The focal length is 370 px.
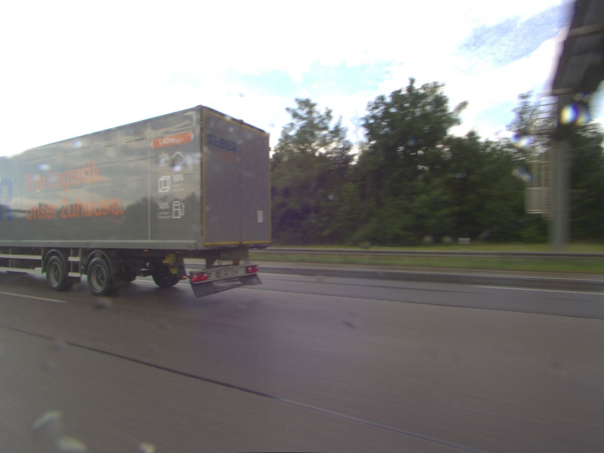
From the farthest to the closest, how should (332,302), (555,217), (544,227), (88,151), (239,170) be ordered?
(544,227) > (555,217) > (88,151) > (332,302) > (239,170)

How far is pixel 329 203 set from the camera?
111 feet

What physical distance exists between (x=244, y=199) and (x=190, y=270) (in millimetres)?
4202

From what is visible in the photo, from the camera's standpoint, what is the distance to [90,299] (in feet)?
27.8

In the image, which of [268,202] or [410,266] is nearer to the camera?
[268,202]

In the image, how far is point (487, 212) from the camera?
2964 centimetres

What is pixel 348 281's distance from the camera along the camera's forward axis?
40.7ft

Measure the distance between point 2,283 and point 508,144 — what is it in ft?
116

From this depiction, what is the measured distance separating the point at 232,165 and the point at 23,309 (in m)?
5.28

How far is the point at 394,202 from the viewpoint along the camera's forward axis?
99.2 ft

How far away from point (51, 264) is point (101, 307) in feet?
15.8

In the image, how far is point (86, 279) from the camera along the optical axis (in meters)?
9.29

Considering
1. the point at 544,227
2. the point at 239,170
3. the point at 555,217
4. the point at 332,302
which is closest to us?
the point at 239,170

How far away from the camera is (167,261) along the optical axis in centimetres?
903

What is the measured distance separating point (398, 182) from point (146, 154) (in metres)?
25.6

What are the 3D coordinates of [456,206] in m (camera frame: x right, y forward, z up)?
(12.11, 29.88, 1.49)

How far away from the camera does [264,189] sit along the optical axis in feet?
25.3

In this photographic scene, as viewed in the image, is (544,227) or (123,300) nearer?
(123,300)

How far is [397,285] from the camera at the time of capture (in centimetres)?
1140

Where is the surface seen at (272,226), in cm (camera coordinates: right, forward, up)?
(-64, 800, 0)

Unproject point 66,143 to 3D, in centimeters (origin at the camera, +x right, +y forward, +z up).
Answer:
(-627, 958, 214)

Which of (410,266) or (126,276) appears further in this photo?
(410,266)

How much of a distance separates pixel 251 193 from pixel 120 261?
147 inches
